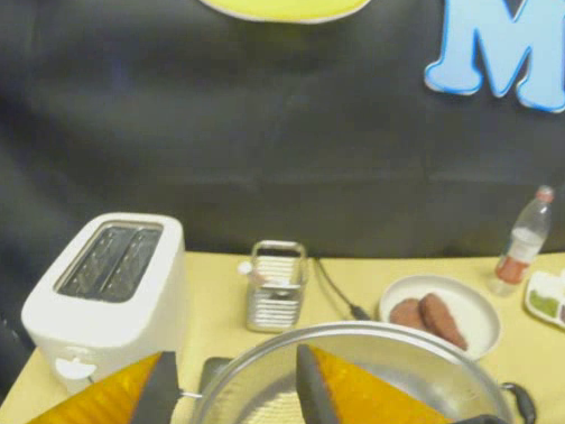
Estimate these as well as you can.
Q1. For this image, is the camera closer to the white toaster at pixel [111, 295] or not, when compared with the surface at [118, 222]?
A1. yep

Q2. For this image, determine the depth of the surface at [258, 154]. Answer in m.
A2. 0.556 m

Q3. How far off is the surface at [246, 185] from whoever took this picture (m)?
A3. 0.582 m

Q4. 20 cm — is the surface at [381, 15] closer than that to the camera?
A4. nope

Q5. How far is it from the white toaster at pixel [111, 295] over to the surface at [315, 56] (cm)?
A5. 45.3 cm

